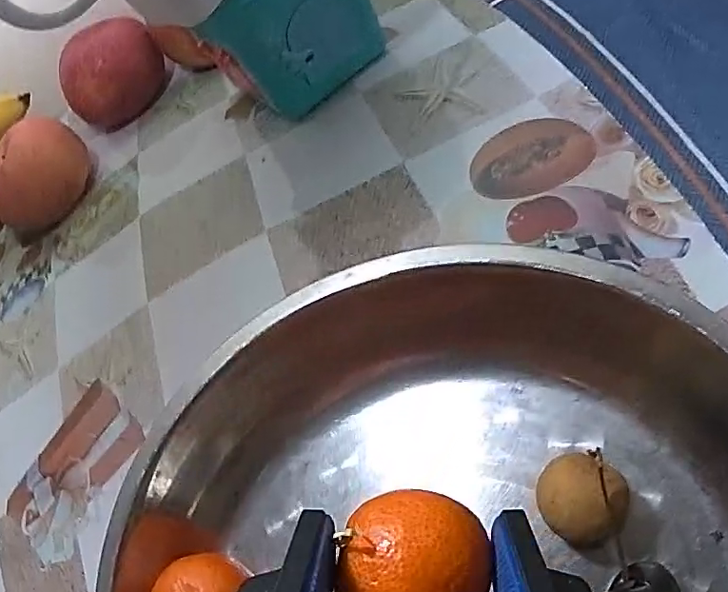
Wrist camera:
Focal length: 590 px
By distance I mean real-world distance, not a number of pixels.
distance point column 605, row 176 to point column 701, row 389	9.8 cm.
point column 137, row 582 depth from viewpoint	17.1 cm.
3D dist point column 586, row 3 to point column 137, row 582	32.9 cm.
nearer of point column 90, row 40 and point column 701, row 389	Point column 701, row 389.
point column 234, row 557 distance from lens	18.7 cm.
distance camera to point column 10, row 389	28.1 cm.
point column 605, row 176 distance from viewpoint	20.7 cm.
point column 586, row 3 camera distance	26.2 cm.
